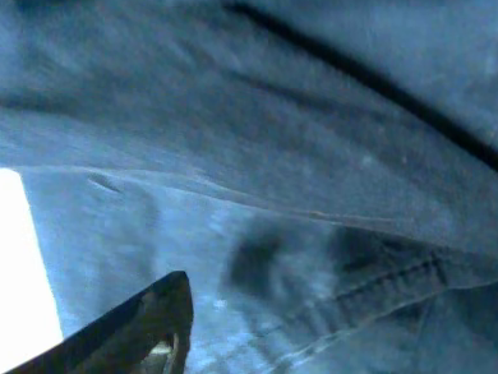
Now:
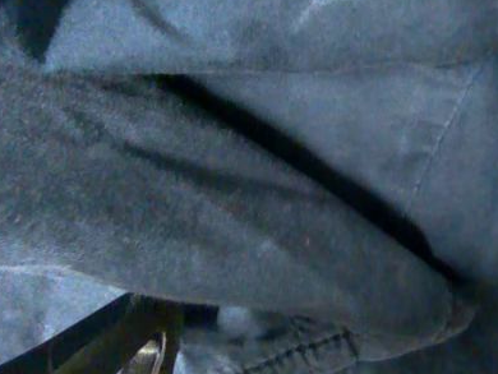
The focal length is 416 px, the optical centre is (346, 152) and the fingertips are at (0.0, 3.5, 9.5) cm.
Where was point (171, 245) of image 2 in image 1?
[285, 156]
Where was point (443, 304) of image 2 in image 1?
out of view
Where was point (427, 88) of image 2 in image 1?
out of view
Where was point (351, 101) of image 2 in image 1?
[435, 26]
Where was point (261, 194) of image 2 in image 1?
[356, 116]
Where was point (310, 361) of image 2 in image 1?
[401, 288]
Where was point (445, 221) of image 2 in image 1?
out of view
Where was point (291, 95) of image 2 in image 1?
[374, 24]
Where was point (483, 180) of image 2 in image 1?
out of view
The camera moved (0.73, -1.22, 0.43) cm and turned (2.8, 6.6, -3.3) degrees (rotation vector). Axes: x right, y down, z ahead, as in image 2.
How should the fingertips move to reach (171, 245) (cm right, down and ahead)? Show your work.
Match in image 1: (285, 156)
Lens distortion: small
With the camera's turn undone = (285, 156) rotated by (-2.8, -6.6, 3.3) degrees = (234, 172)
Disparity in y = 172 - 245 = -73 px
Pixels from centre = 172 - 152 = 20 px
Depth = (focal length × move down - pixels from centre × move ahead) / disparity = (416 × (-1.22) - 20 × 0.43) / (-73) = (-507.52 - 8.6) / (-73) = -516.12 / (-73) = 7.1 cm
Right of the camera = (x - centre x) × depth / focal length = (171 - 346) × 7.1 / 416 = -3.0 cm
Down from the camera = (y - centre y) × depth / focal length = (245 - 152) × 7.1 / 416 = 1.6 cm
Offset = (right, down, depth) - fingertips = (-3.0, 1.6, 7.1) - (0.0, 3.5, 9.5) = (-3.0, -1.9, -2.4) cm
Between the fingers? no
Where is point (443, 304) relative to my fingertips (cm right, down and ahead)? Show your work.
Match in image 1: out of view, so can't triangulate
Depth ≈ 9.6 cm
Right of the camera = (x - centre x) × depth / focal length = (443 - 346) × 9.6 / 416 = 2.2 cm
Down from the camera = (y - centre y) × depth / focal length = (304 - 152) × 9.6 / 416 = 3.5 cm
Offset = (right, down, depth) - fingertips = (2.2, 3.5, 9.6) - (0.0, 3.5, 9.5) = (2.2, 0.0, 0.1) cm
Between the fingers? maybe
